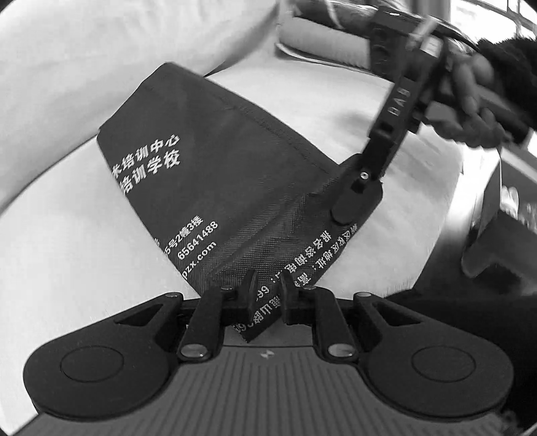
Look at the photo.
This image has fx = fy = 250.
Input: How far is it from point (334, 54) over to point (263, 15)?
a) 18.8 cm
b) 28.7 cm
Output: b
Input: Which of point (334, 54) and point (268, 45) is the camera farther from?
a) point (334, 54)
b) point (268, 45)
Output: b
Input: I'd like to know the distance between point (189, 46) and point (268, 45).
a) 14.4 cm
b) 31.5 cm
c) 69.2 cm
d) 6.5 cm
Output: b
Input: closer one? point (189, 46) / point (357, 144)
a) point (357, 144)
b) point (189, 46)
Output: a
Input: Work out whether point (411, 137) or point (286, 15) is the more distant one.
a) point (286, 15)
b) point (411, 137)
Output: a
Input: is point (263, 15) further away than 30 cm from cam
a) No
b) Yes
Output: b
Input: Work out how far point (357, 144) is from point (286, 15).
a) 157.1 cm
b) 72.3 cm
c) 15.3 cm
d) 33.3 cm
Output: b
